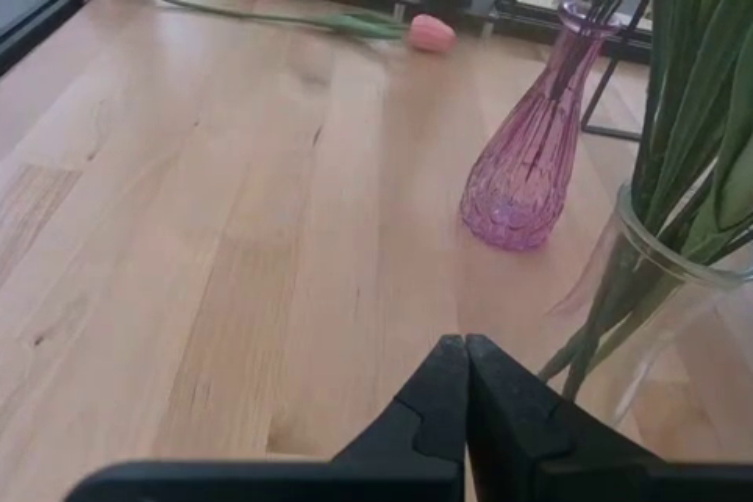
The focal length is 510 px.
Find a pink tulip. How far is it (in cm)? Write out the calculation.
Position in the image: (431, 32)
Opposite edges: (409, 26), (450, 46)
Size in pixels = √((450 - 409)² + (46 - 26)²) = 46 px
Actual size ≈ 4.6 cm
Depth = focal length · actual size / size in pixels = 510 · 4.6 / 46 = 51.0 cm
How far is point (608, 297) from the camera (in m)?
0.17
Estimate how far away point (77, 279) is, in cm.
26.0
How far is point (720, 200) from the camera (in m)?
0.11
